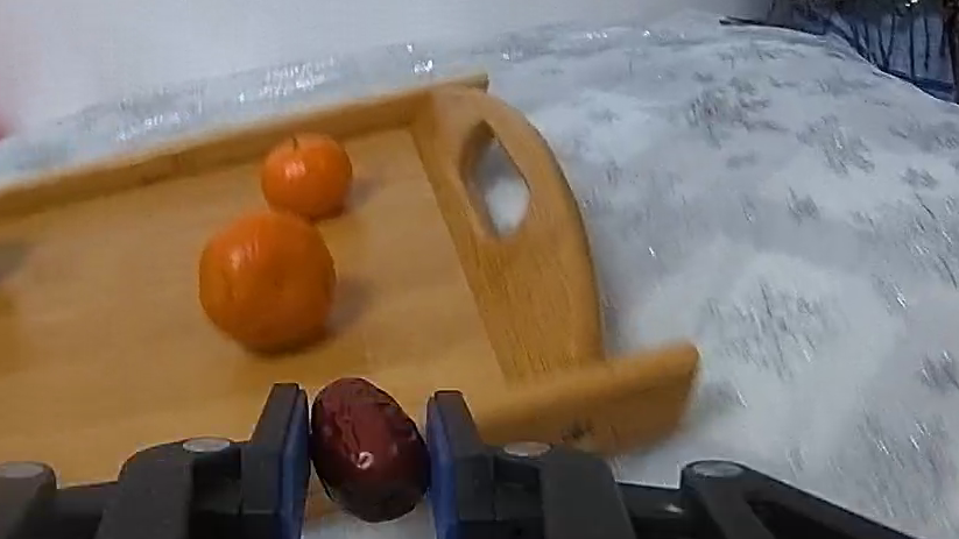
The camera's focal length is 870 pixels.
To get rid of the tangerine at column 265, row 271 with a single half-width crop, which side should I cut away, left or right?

left

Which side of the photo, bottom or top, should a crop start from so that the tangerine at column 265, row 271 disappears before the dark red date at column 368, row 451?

top

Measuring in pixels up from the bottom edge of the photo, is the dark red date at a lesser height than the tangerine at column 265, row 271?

yes

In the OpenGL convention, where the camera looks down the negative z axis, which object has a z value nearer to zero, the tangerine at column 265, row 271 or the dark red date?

the dark red date

